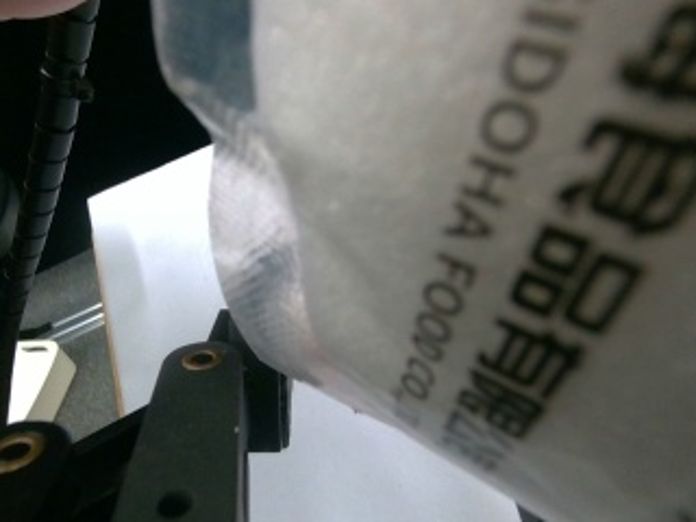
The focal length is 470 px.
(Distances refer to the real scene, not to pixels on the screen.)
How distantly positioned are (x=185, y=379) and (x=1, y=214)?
0.221 metres

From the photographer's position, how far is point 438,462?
7.73 inches

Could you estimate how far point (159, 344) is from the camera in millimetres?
263

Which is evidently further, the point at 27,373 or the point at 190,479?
the point at 27,373

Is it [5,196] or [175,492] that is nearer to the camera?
[175,492]

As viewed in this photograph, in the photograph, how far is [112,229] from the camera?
0.342m

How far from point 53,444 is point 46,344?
120.6 centimetres

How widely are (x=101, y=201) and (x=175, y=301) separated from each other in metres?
0.145

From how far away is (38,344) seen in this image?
41.87 inches

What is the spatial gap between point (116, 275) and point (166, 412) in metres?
0.272

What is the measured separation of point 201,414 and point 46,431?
0.071 ft

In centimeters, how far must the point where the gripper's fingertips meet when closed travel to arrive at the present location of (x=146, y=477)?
6.5

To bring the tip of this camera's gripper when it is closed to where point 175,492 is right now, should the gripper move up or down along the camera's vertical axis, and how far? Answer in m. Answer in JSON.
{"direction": "down", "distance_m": 0.022}

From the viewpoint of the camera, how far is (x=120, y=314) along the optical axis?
285 mm

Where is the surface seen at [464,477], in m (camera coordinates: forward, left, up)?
(0.191, -0.046, -0.086)

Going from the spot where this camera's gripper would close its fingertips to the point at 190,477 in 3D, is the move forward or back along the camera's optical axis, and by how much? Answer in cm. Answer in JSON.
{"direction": "back", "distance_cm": 5.5}

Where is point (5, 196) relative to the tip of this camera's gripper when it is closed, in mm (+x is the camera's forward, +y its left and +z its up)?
(129, 186, 41)

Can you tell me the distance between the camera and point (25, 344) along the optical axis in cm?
106.9

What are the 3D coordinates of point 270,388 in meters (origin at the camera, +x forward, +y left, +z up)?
(0.087, 0.014, -0.024)

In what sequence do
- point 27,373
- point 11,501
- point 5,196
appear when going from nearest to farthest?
point 11,501 → point 5,196 → point 27,373

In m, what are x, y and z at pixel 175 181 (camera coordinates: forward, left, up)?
(0.368, 0.137, 0.063)

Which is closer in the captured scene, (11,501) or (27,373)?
(11,501)

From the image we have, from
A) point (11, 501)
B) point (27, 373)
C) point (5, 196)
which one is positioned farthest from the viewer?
point (27, 373)

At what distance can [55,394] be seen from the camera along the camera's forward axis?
39.93 inches

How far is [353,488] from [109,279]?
213mm

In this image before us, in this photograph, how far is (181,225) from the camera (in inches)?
13.01

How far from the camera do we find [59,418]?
1008 mm
